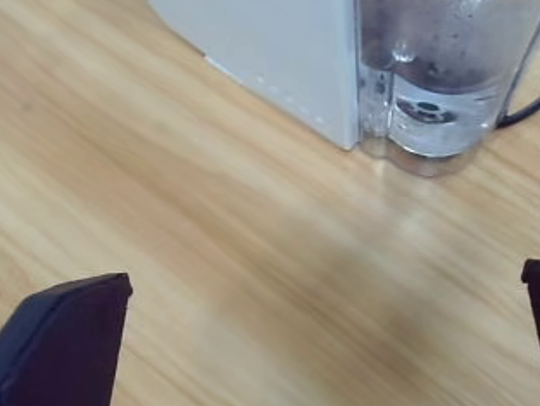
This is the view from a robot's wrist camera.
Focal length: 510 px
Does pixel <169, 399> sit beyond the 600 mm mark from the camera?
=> no
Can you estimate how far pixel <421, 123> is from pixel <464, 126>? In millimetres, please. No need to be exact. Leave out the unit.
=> 22
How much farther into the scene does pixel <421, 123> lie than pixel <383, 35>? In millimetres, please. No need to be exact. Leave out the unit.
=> 40
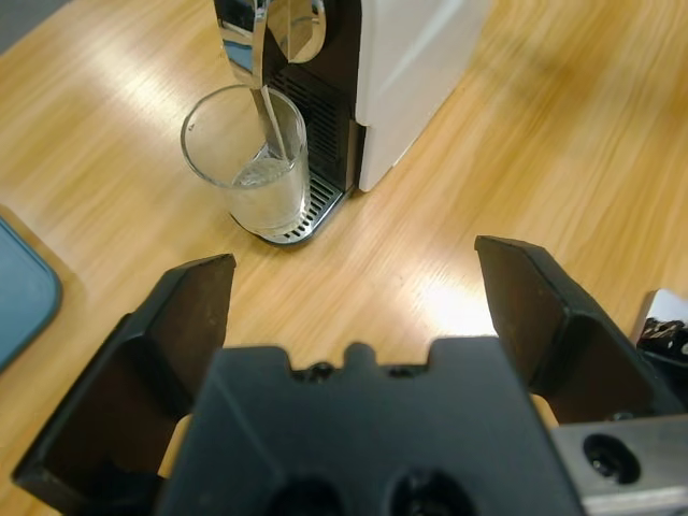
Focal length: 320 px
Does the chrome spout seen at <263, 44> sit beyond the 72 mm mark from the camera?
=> yes
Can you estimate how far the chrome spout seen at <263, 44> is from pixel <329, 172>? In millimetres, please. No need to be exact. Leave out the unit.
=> 125
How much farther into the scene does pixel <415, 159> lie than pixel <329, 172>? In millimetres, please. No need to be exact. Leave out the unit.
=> 54
